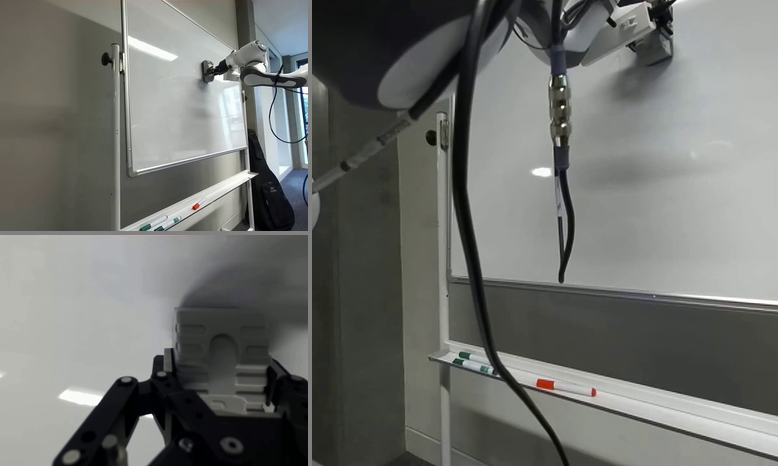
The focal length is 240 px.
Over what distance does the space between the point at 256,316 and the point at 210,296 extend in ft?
0.142

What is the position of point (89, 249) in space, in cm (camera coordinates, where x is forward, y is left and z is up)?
(17.7, 4.8, 7.6)

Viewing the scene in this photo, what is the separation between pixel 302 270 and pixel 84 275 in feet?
0.540

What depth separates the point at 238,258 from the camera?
0.556 feet

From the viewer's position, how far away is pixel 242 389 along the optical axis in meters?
0.152

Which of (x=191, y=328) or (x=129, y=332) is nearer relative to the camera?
(x=191, y=328)

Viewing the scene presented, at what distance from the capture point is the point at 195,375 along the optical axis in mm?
153

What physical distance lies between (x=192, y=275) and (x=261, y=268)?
5.0cm

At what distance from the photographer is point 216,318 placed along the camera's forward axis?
0.510 ft

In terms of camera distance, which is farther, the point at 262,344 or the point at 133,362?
the point at 133,362

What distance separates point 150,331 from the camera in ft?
0.673

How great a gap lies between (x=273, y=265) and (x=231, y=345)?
71mm

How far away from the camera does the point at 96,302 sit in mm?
198

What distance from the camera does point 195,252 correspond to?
0.559ft

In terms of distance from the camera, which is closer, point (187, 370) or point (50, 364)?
point (187, 370)

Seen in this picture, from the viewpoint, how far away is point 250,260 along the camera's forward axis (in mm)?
169

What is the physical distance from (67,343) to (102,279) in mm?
72

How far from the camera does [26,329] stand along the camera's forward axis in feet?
0.713

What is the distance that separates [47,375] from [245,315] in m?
0.197

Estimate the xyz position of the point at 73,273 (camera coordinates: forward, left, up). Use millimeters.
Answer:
(187, 63, 61)

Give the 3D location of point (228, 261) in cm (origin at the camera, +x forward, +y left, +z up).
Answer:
(17.1, -5.5, 6.6)
